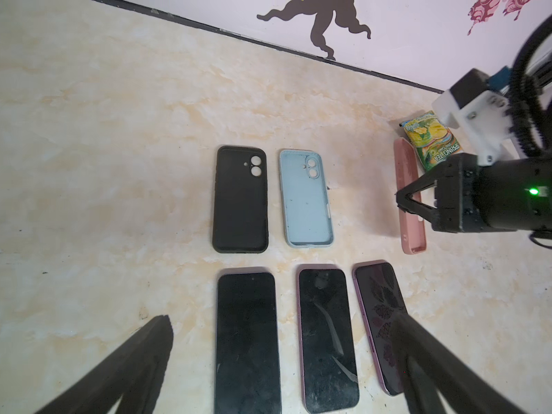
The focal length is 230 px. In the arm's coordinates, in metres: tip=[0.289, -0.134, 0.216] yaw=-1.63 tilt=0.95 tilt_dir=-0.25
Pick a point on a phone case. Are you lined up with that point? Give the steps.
Phone case: pixel (307, 214)
Where the gripper would land, going straight down: (233, 324)
Error right in the image ≈ 0.102 m
Error up in the image ≈ 0.139 m
Image right, in the arm's axes = (cos(yaw), sin(yaw)) = (cos(-1.63), sin(-1.63)) = (-0.059, -0.998)
Image up, in the arm's axes = (-sin(yaw), cos(yaw)) = (0.998, -0.059)
Move = error right × image right + error up × image up = 0.102 × (-0.059, -0.998) + 0.139 × (0.998, -0.059) = (0.133, -0.110) m
New position = tip + move = (0.289, -0.134) + (0.133, -0.110) = (0.422, -0.244) m
Length of the move = √(0.133² + (-0.110)²) = 0.173 m
Lined up (within 0.02 m)? 0.173 ≥ 0.02, so no
